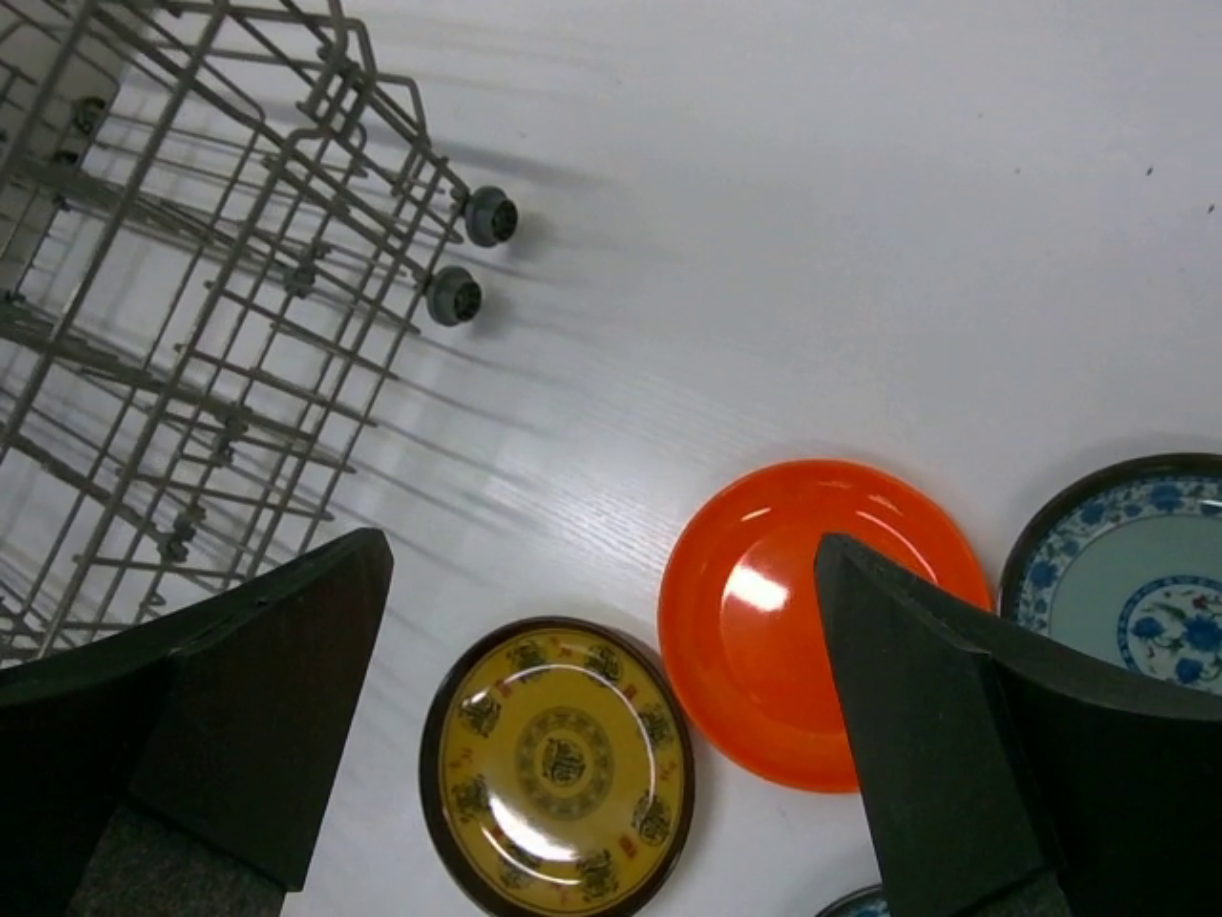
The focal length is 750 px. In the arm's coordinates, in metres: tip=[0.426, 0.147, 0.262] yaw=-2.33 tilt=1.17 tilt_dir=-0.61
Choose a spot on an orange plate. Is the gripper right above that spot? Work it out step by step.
Orange plate: pixel (745, 654)
Going straight down, the gripper lands at: (779, 620)
Gap right in the image ≈ -0.017 m
Gap up in the image ≈ -0.016 m
Image right, in the arm's axes = (cos(yaw), sin(yaw)) = (cos(-2.33), sin(-2.33)) = (-0.688, -0.725)
Image up, in the arm's axes = (-sin(yaw), cos(yaw)) = (0.725, -0.688)
Move = gap right · image right + gap up · image up = -0.017 · (-0.688, -0.725) + (-0.016) · (0.725, -0.688) = (0.000, 0.023) m
Goal = tip + move = (0.426, 0.147) + (0.000, 0.023) = (0.426, 0.170) m
Distance to move = √(0.000² + 0.023²) = 0.023 m
Lined up (within 0.02 m)? 0.023 ≥ 0.02, so no
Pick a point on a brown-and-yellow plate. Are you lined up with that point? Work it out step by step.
Brown-and-yellow plate: pixel (558, 788)
Going straight down, the gripper lands at: (779, 620)
Gap right in the image ≈ -0.116 m
Gap up in the image ≈ -0.083 m
Image right, in the arm's axes = (cos(yaw), sin(yaw)) = (cos(-2.33), sin(-2.33)) = (-0.688, -0.725)
Image up, in the arm's axes = (-sin(yaw), cos(yaw)) = (0.725, -0.688)
Move = gap right · image right + gap up · image up = -0.116 · (-0.688, -0.725) + (-0.083) · (0.725, -0.688) = (0.020, 0.141) m
Goal = tip + move = (0.426, 0.147) + (0.020, 0.141) = (0.446, 0.288) m
Distance to move = √(0.020² + 0.141²) = 0.142 m
Lined up (within 0.02 m)? 0.142 ≥ 0.02, so no
